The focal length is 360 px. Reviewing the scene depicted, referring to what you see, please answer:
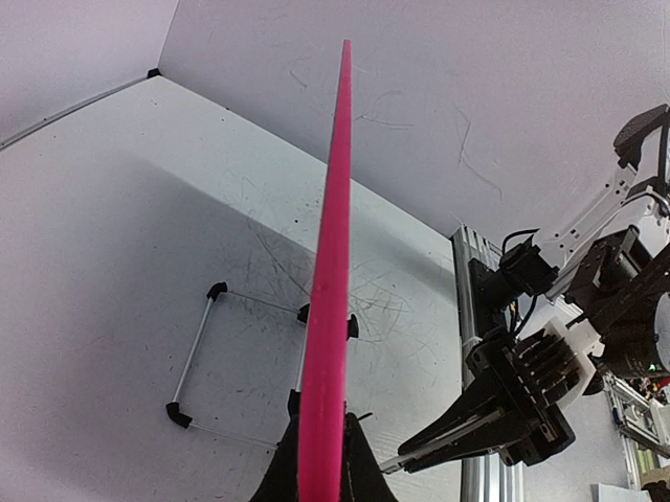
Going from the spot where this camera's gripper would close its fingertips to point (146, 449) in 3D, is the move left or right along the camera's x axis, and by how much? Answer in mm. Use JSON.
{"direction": "left", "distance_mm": 145}

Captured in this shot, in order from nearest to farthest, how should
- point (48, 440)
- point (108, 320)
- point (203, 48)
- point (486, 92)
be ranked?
point (48, 440) < point (108, 320) < point (486, 92) < point (203, 48)

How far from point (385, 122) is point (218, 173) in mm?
329

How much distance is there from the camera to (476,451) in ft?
0.620

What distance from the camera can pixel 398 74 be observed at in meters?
0.585

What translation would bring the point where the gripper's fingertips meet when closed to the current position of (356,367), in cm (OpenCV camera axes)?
(3.4, 8.8, 29.5)

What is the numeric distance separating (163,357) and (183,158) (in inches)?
12.22

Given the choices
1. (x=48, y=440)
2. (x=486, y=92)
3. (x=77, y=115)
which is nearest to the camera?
(x=48, y=440)

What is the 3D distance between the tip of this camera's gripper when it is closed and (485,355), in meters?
0.166

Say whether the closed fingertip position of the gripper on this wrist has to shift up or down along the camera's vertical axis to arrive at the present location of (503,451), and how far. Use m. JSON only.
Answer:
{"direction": "down", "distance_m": 0.103}

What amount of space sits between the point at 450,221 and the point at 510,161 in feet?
0.592

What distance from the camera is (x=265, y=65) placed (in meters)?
0.623

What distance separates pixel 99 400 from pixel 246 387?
136mm

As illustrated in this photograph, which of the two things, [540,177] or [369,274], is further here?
[540,177]

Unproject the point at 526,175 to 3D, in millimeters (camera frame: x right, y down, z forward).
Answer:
(404, -141, 634)

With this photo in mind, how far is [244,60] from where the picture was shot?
623 mm

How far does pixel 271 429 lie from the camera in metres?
0.295

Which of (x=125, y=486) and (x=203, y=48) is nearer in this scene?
(x=125, y=486)

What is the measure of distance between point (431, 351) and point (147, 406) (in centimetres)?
36.5

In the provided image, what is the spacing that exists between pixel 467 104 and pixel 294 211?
0.377 metres

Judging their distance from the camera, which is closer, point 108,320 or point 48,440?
point 48,440

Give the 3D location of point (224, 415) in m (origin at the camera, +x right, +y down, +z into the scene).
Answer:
(-0.090, 0.152, 0.283)

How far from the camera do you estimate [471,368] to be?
251 millimetres

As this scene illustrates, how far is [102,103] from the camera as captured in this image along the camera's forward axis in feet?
1.599

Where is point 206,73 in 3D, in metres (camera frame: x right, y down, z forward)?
(-0.246, -0.353, 0.651)

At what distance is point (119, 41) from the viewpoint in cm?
49.3

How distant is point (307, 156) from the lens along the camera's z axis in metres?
0.659
